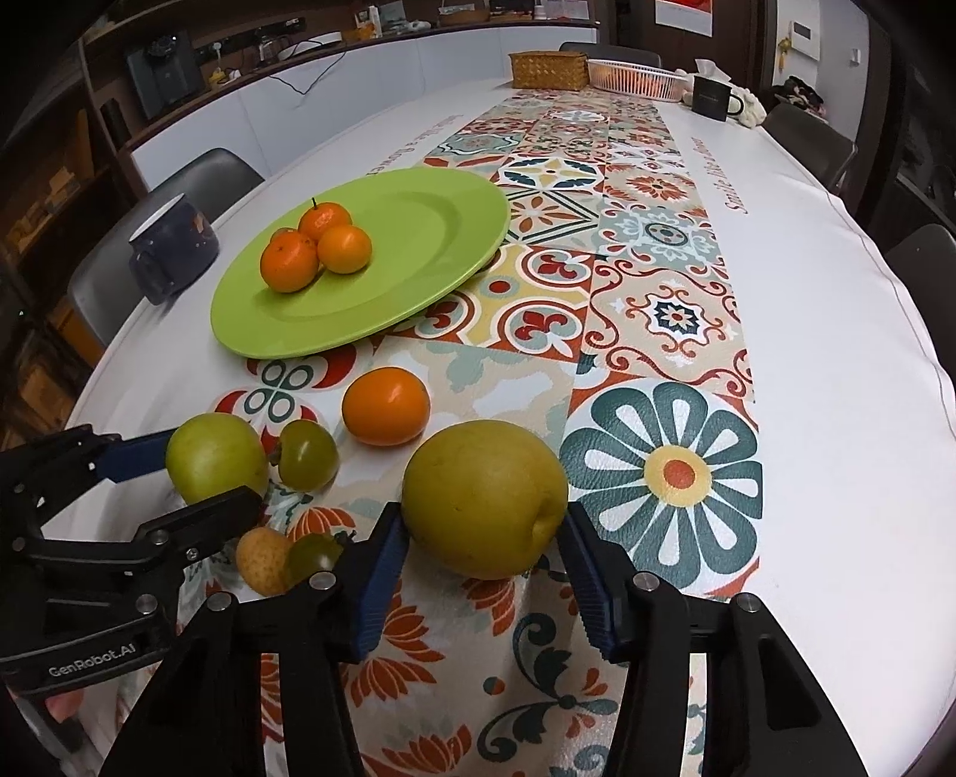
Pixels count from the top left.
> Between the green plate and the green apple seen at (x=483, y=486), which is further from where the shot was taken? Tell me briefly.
The green plate is farther.
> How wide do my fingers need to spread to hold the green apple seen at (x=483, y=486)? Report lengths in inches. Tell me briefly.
That'd be about 2 inches.
